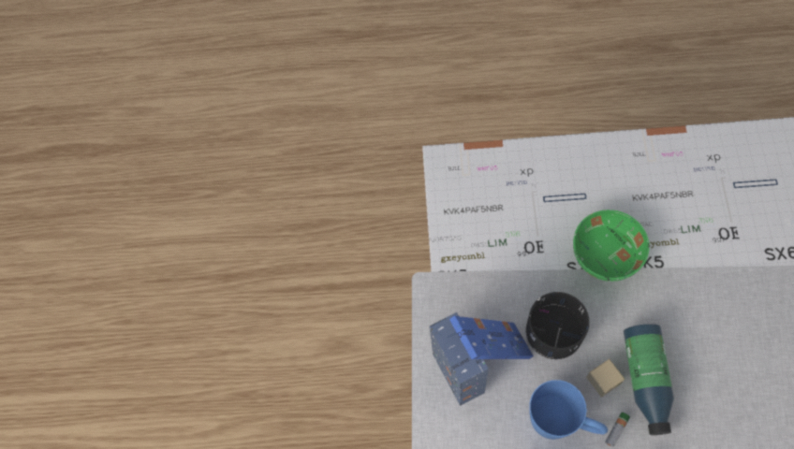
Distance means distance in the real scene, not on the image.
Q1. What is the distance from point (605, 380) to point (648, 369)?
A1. ~6 centimeters

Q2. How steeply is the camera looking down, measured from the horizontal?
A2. ~67°

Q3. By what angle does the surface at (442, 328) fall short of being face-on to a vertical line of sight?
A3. ~0°

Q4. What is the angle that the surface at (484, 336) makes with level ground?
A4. ~63°

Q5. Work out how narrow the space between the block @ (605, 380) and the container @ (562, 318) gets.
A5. ~4 centimeters

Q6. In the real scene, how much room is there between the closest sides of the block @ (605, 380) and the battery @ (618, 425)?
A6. ~3 centimeters

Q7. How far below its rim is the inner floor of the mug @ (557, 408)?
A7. ~7 centimeters

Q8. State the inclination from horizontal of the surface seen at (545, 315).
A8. ~0°

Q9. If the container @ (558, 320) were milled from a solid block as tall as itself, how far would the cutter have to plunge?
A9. ~6 centimeters

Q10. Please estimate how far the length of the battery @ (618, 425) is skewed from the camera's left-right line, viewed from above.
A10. ~56°

